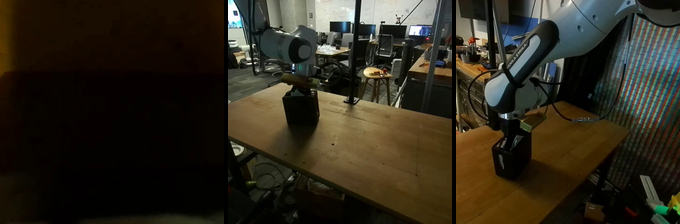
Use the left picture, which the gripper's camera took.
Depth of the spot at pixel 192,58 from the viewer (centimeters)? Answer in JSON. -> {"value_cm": 20.6}
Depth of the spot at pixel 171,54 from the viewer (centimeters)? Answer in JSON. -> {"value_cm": 20.5}
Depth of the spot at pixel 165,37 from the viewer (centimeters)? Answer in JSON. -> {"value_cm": 20.2}
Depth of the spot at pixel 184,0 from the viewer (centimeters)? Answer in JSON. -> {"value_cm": 19.8}
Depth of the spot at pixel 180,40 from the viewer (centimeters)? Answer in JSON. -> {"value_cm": 20.3}
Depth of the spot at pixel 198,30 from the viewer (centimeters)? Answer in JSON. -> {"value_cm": 20.3}
